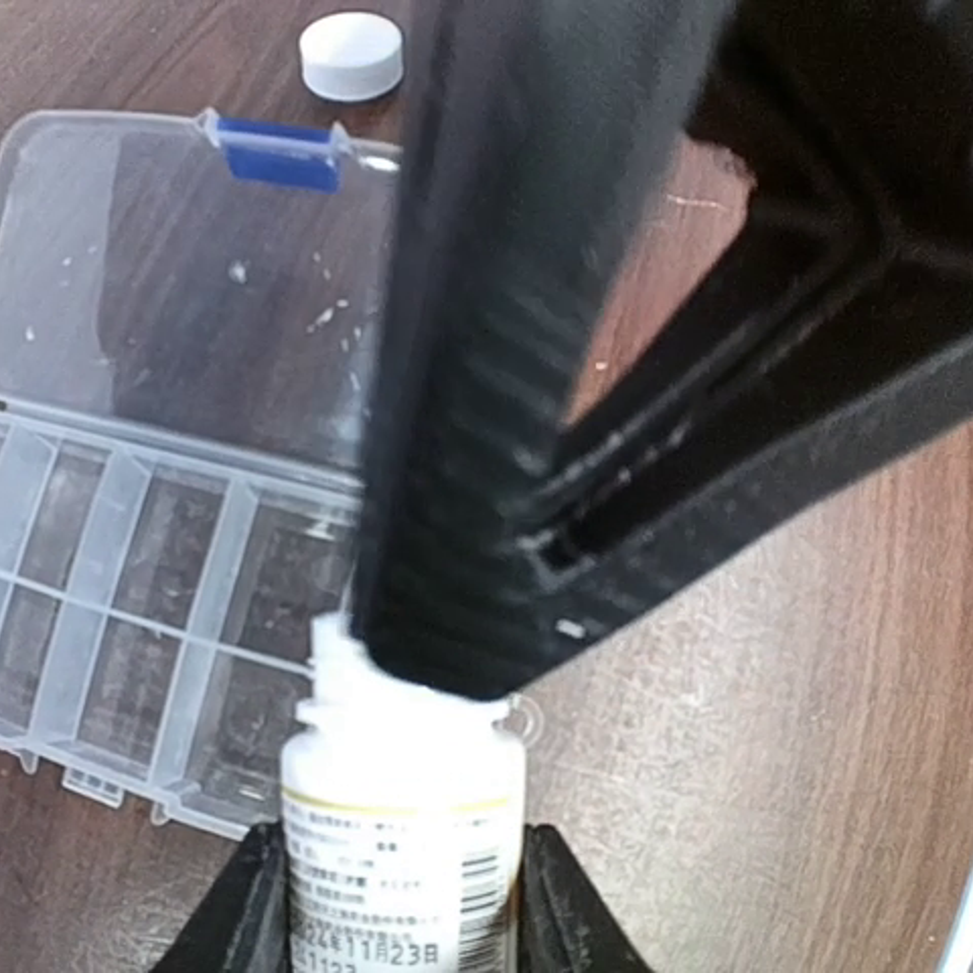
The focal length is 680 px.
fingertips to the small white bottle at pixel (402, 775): 2.9 centimetres.
